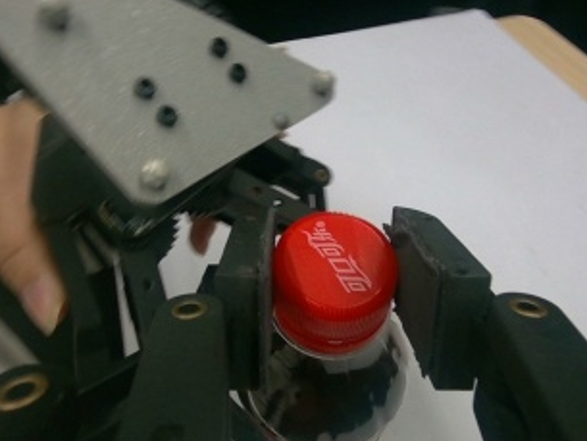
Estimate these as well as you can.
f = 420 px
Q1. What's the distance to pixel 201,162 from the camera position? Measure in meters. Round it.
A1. About 0.09 meters.

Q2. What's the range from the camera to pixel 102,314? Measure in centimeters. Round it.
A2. About 12 centimeters.

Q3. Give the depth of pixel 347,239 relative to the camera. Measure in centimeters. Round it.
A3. About 9 centimeters.

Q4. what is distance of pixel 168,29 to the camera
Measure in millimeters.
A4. About 94 millimeters.

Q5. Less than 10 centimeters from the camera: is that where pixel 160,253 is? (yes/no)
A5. No.

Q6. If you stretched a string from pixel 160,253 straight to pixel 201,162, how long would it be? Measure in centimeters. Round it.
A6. About 6 centimeters.

